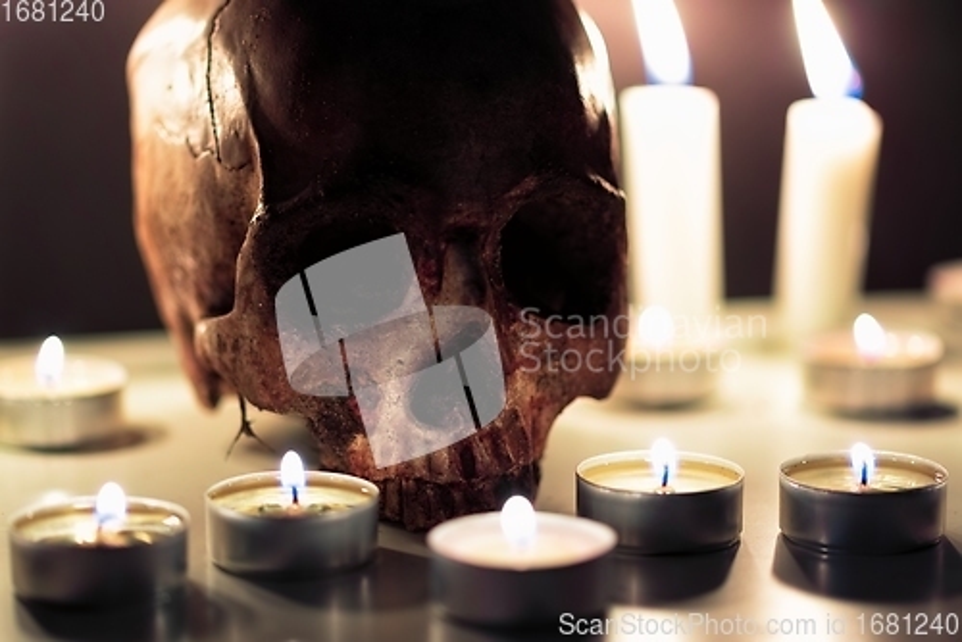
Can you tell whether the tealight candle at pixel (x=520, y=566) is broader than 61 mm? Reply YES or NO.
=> NO
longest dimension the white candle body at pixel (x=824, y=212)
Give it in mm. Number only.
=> 75
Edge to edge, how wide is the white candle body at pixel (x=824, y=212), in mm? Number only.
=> 27
